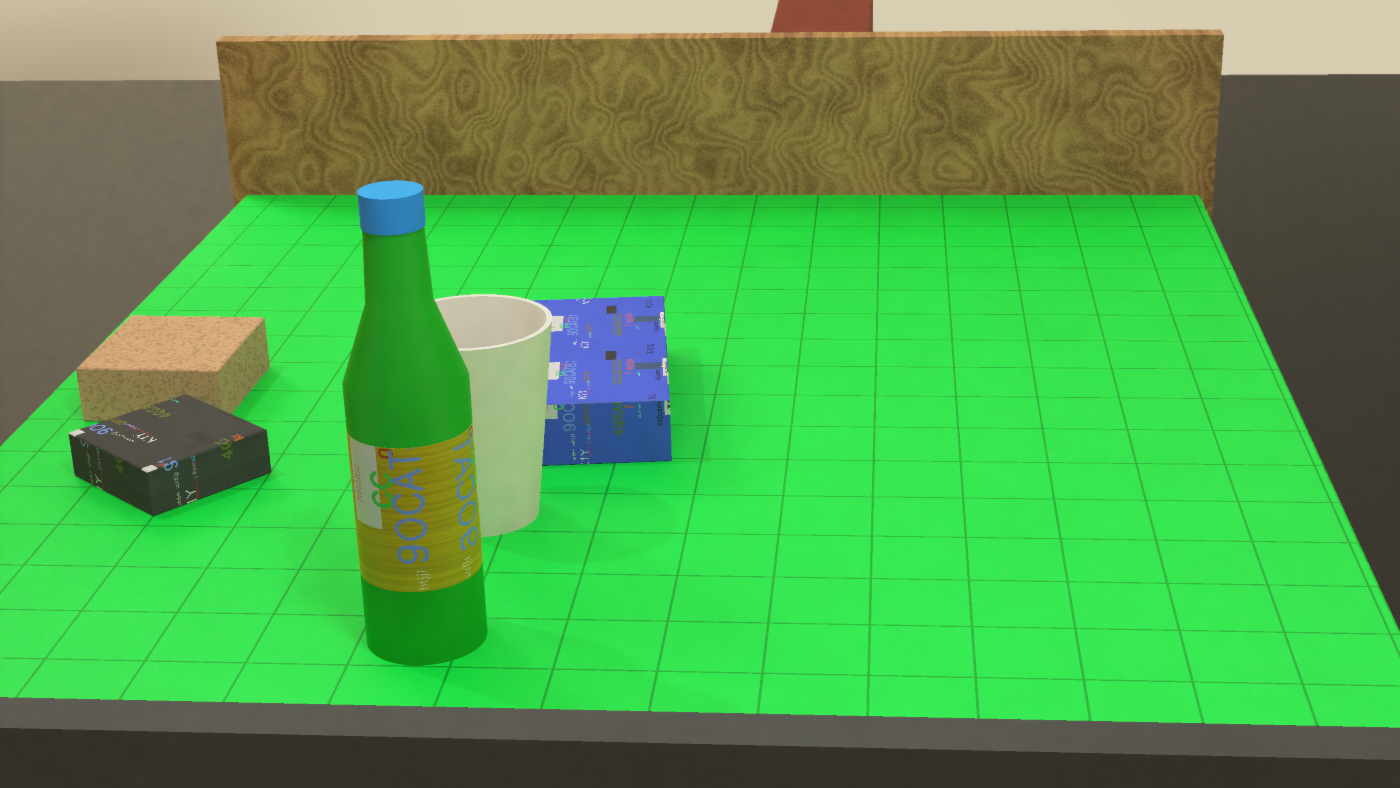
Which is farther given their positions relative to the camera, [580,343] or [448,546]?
[580,343]

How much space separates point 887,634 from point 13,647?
0.435 meters

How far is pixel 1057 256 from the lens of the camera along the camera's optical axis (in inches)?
62.27

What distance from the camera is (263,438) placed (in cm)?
123.6

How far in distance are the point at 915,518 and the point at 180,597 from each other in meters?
0.396

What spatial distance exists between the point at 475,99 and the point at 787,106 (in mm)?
256

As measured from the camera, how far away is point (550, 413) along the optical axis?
1.234m

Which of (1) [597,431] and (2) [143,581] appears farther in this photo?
(1) [597,431]

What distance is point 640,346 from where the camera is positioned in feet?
4.314

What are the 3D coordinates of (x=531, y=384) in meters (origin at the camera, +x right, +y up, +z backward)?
(-0.090, 0.005, -1.134)

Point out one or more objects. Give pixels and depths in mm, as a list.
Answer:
- box [607, 382]: 1260 mm

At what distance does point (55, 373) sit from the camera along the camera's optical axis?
149.07 inches

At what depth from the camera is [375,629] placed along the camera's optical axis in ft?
3.384

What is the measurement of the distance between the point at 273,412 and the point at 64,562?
22.0 centimetres

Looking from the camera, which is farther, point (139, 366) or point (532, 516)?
point (139, 366)

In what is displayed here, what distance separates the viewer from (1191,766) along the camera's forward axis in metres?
0.677

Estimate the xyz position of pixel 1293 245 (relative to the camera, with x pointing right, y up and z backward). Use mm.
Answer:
(1199, 300, -4278)

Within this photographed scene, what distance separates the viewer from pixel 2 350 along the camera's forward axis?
3.903 meters
